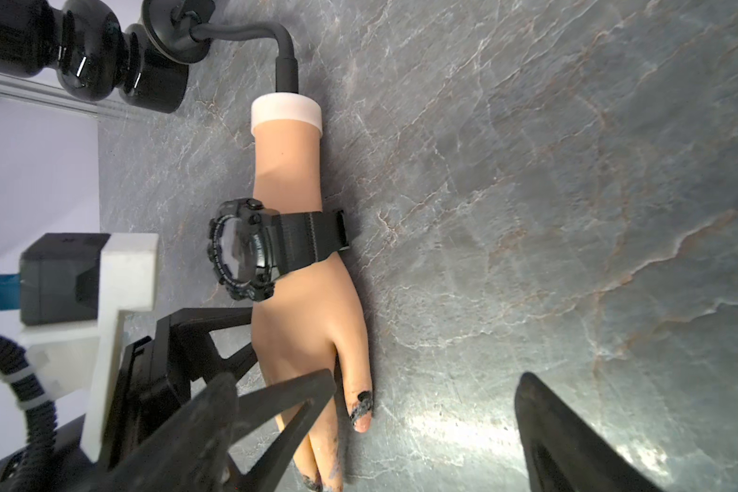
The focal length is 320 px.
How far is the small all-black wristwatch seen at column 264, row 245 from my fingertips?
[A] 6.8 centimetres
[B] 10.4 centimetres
[B]
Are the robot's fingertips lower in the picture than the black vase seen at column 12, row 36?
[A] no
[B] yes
[B]
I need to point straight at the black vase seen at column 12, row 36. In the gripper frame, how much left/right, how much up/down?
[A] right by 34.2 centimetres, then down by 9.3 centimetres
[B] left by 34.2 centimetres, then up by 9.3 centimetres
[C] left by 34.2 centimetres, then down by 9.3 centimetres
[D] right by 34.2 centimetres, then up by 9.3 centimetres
[B]
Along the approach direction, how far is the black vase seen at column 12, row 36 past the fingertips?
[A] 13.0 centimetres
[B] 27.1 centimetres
[B]
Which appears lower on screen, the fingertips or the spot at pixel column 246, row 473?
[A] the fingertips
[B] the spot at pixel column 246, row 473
[B]
